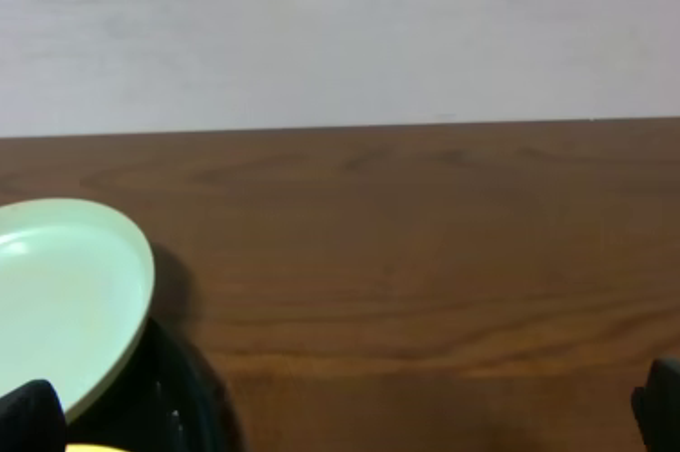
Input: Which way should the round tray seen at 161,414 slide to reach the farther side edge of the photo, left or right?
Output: Right
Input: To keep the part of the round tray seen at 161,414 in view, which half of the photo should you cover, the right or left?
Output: Right
